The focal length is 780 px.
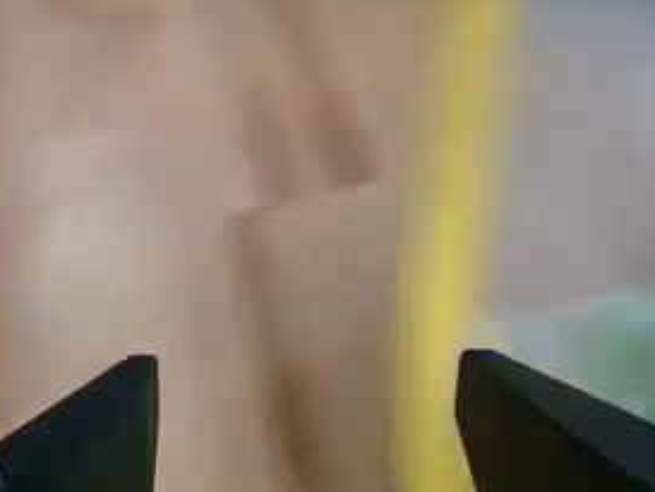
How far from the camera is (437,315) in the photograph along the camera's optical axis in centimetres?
18.7

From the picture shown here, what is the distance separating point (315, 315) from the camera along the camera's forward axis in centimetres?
18.7

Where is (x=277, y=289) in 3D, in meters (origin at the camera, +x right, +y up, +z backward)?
(-0.013, -0.011, -0.191)

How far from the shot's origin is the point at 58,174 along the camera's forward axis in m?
0.212

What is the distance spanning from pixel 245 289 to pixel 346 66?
0.261ft

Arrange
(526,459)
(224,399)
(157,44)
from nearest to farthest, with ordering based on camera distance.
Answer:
(526,459), (224,399), (157,44)

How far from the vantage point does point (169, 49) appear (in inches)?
9.34

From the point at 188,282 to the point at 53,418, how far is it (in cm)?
11.4

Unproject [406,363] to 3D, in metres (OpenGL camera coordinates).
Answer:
(0.017, -0.027, -0.180)

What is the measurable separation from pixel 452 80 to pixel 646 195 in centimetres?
6.1

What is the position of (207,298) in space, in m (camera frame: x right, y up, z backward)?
(-0.030, -0.013, -0.189)

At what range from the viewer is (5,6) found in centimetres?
25.1

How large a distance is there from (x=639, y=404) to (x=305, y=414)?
7.2 cm

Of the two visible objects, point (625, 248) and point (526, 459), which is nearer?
point (526, 459)

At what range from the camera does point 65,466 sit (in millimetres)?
68

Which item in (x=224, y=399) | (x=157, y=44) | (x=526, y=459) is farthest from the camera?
(x=157, y=44)

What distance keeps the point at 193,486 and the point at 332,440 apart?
0.032 m

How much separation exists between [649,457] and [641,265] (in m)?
0.128

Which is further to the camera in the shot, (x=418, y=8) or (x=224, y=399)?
(x=418, y=8)

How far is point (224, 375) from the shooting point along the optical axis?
7.02 inches

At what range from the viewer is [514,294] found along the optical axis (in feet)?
0.621

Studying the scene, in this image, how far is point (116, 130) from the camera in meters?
0.219

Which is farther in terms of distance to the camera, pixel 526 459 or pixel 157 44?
pixel 157 44
